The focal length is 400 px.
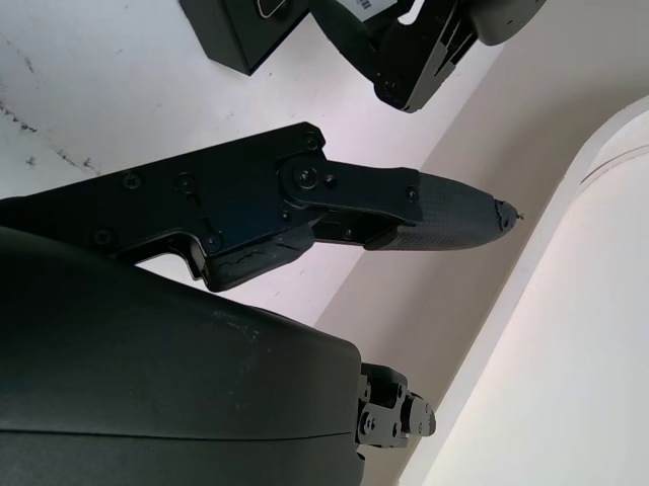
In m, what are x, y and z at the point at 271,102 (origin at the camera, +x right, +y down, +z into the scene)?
(-0.052, -0.118, 0.332)

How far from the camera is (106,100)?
21.8 cm

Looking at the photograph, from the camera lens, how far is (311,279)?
61.6cm

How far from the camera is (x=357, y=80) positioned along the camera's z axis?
1.416 feet

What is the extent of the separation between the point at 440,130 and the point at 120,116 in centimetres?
66.6

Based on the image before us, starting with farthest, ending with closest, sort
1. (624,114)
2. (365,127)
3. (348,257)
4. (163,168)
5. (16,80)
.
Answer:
(624,114) → (348,257) → (365,127) → (16,80) → (163,168)

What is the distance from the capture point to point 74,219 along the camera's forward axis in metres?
0.070

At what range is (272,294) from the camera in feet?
1.710

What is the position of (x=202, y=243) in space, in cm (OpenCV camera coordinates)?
(-2.6, 0.0, 7.9)

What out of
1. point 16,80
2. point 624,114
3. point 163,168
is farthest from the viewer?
point 624,114

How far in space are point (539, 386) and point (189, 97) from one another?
85.0 cm

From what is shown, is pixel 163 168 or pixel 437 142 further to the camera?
pixel 437 142

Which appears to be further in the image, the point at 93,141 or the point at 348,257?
the point at 348,257

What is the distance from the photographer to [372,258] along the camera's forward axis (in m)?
0.832

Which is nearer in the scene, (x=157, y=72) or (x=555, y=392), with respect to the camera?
(x=157, y=72)

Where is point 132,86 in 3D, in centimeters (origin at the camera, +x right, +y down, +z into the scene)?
(-11.4, -9.0, 22.6)

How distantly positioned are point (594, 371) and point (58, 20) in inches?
38.02

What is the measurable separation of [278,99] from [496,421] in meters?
0.769

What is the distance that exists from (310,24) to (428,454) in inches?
26.35

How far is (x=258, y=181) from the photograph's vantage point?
0.086 metres

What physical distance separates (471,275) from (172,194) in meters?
0.948

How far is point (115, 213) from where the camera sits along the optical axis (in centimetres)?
7.3

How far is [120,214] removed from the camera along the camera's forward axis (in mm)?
73
